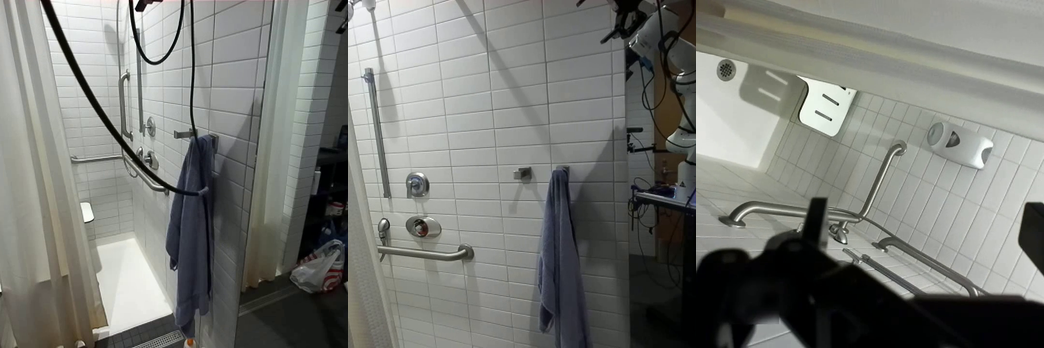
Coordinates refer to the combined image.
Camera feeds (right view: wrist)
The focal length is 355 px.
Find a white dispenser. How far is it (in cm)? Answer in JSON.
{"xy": [961, 145], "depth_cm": 144.0}
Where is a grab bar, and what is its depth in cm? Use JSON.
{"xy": [928, 260], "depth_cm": 136.7}
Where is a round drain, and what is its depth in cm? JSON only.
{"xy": [726, 70], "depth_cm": 172.7}
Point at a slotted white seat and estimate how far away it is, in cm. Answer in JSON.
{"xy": [827, 106], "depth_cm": 170.9}
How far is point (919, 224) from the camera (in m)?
1.540
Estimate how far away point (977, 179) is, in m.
1.447
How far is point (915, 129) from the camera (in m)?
1.634
